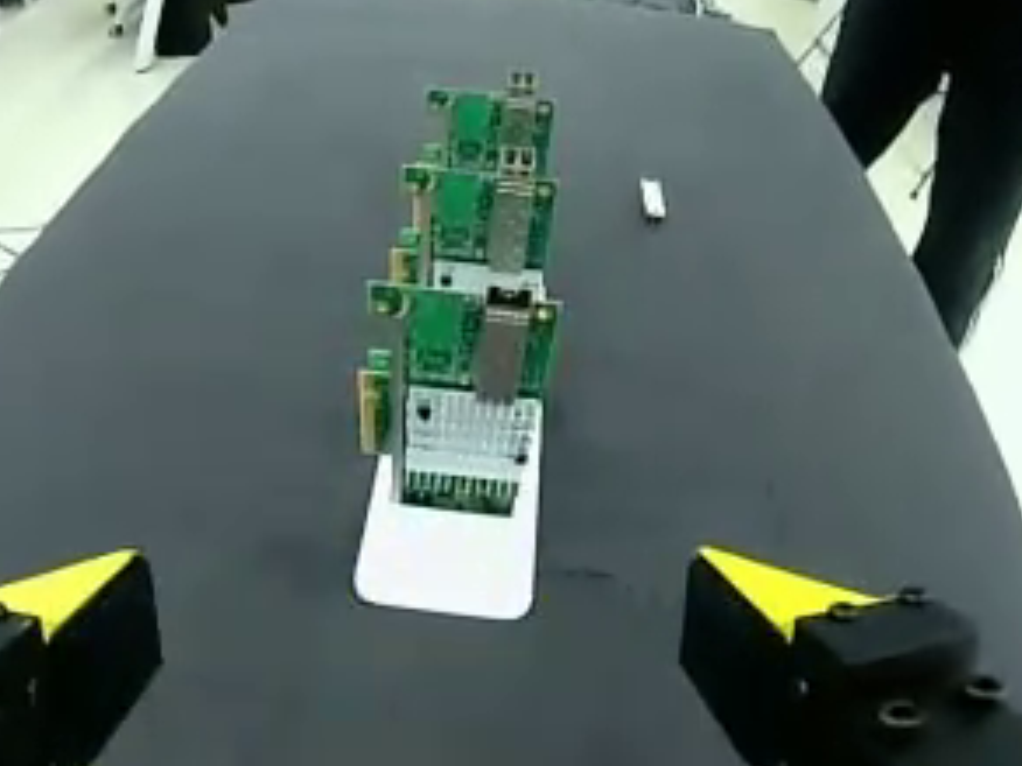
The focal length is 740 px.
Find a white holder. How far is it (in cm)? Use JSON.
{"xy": [428, 557], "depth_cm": 32.5}
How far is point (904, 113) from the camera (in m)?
1.109
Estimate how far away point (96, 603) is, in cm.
9.0
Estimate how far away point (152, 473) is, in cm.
35.5
